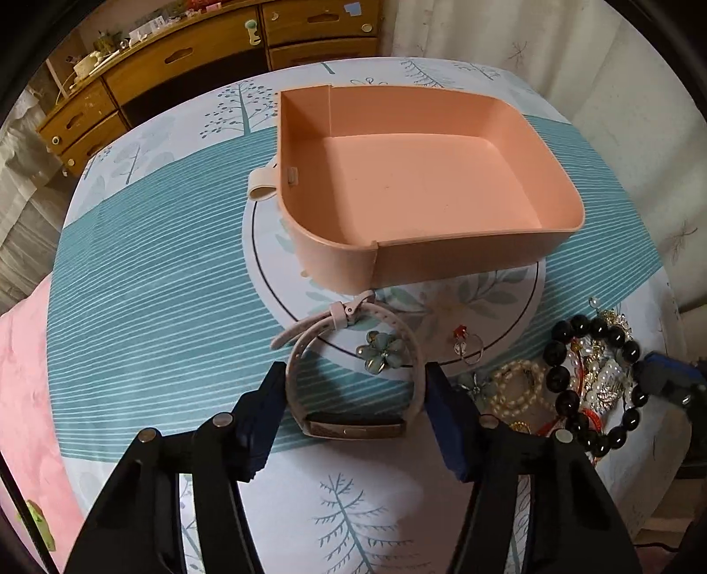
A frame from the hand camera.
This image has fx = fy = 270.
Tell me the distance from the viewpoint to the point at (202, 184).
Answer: About 0.167 metres.
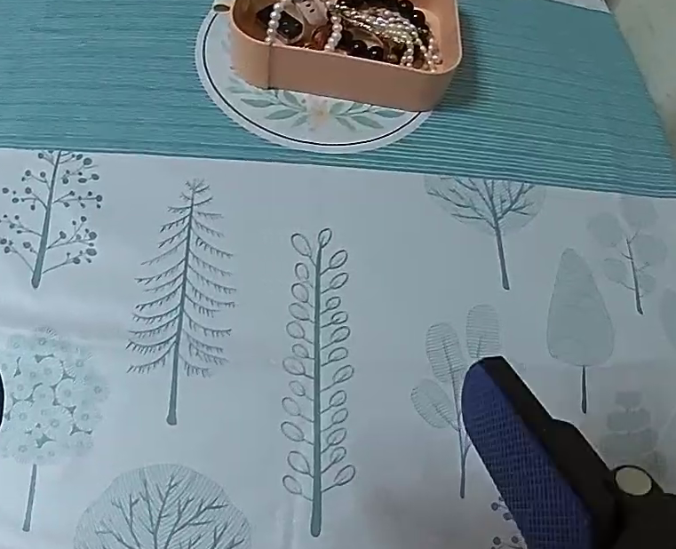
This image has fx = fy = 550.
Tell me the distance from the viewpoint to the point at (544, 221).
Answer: About 0.391 metres.
